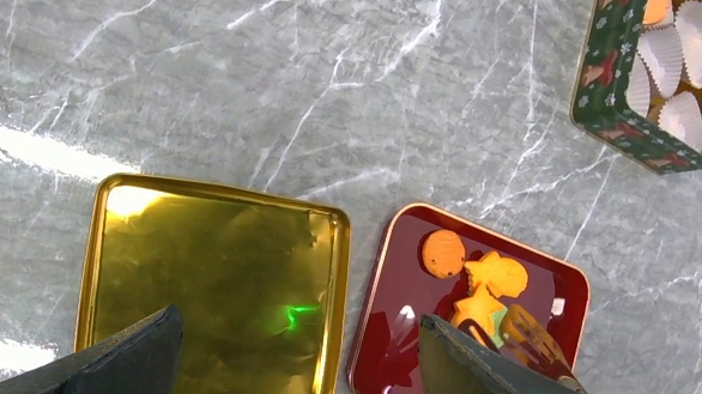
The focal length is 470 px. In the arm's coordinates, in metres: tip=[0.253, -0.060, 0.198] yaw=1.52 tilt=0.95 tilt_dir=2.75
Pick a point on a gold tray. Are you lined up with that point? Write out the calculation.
Gold tray: pixel (250, 264)
Going straight down, the gripper lands at: (191, 289)
Offset right in the image ≈ 0.041 m
Offset up in the image ≈ 0.018 m
Image right, in the arm's axes = (cos(yaw), sin(yaw)) = (cos(1.52), sin(1.52)) = (0.051, 0.999)
Image up, in the arm's axes = (-sin(yaw), cos(yaw)) = (-0.999, 0.051)
Move = offset right × image right + offset up × image up = 0.041 × (0.051, 0.999) + 0.018 × (-0.999, 0.051) = (-0.016, 0.042) m
New position = tip + move = (0.253, -0.060) + (-0.016, 0.042) = (0.237, -0.018) m
Length of the move = √((-0.016)² + 0.042²) = 0.045 m
Lined up (within 0.02 m)? 0.045 ≥ 0.02, so no
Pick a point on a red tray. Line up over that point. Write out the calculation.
Red tray: pixel (383, 368)
Going straight down, the gripper lands at: (191, 289)
Offset right in the image ≈ 0.152 m
Offset up in the image ≈ -0.064 m
Image right, in the arm's axes = (cos(yaw), sin(yaw)) = (cos(1.52), sin(1.52)) = (0.051, 0.999)
Image up, in the arm's axes = (-sin(yaw), cos(yaw)) = (-0.999, 0.051)
Move = offset right × image right + offset up × image up = 0.152 × (0.051, 0.999) + (-0.064) × (-0.999, 0.051) = (0.072, 0.149) m
New position = tip + move = (0.253, -0.060) + (0.072, 0.149) = (0.325, 0.089) m
Length of the move = √(0.072² + 0.149²) = 0.165 m
Lined up before the move (within 0.02 m)? 0.165 ≥ 0.02, so no
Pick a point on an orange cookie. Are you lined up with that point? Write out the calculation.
Orange cookie: pixel (442, 250)
Going straight down, the gripper lands at: (191, 289)
Offset right in the image ≈ 0.203 m
Offset up in the image ≈ 0.031 m
Image right, in the arm's axes = (cos(yaw), sin(yaw)) = (cos(1.52), sin(1.52)) = (0.051, 0.999)
Image up, in the arm's axes = (-sin(yaw), cos(yaw)) = (-0.999, 0.051)
Move = offset right × image right + offset up × image up = 0.203 × (0.051, 0.999) + 0.031 × (-0.999, 0.051) = (-0.021, 0.204) m
New position = tip + move = (0.253, -0.060) + (-0.021, 0.204) = (0.232, 0.144) m
Length of the move = √((-0.021)² + 0.204²) = 0.205 m
Lined up (within 0.02 m)? 0.205 ≥ 0.02, so no
